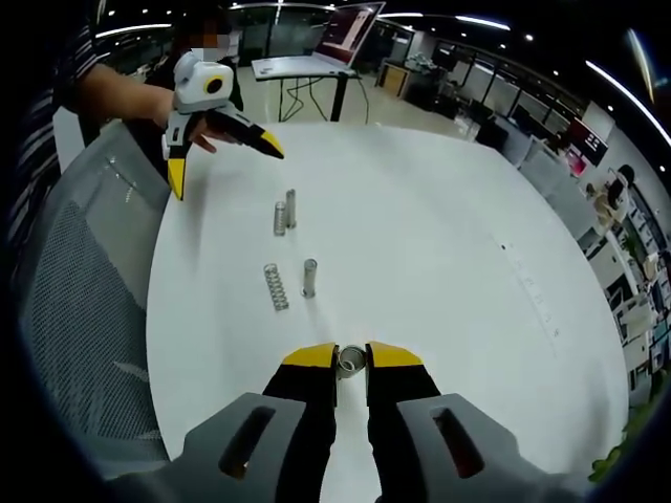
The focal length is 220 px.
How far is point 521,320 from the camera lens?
0.267m

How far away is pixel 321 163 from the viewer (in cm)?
40.9

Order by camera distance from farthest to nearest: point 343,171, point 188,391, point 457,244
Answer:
1. point 343,171
2. point 457,244
3. point 188,391

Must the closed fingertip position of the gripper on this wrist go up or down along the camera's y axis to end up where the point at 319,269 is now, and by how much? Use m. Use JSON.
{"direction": "up", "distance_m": 0.037}

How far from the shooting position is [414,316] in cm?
24.7

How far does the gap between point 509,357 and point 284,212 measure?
391 mm

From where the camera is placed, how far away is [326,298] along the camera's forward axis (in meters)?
0.244

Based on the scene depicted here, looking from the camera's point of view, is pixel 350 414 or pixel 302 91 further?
pixel 302 91

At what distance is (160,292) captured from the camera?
0.199m

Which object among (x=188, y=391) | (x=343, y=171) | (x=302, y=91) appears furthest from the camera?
(x=302, y=91)

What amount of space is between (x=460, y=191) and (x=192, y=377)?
587 millimetres

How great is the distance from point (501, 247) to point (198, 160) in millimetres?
646

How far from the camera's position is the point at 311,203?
33.4 cm

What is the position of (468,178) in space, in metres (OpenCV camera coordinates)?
(0.339, -0.192, 0.517)

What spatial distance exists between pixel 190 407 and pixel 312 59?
36.85 inches

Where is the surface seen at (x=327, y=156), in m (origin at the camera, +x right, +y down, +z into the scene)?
(-0.033, -0.191, 0.431)

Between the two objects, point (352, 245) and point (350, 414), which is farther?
point (352, 245)

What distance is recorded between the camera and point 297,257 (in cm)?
27.0

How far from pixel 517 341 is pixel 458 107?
207.43 inches

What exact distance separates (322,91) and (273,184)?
341.3cm

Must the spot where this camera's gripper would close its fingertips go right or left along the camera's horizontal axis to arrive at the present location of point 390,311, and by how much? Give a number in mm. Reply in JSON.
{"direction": "right", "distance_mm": 50}

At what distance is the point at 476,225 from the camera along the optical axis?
390 millimetres

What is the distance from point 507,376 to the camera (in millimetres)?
206

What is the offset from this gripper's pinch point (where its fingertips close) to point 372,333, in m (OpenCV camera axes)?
(0.027, 0.030, 0.102)

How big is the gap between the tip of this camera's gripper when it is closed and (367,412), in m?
0.109

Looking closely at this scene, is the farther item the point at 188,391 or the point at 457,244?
the point at 457,244

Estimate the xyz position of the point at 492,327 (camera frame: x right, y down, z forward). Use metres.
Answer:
(0.213, 0.113, 0.253)
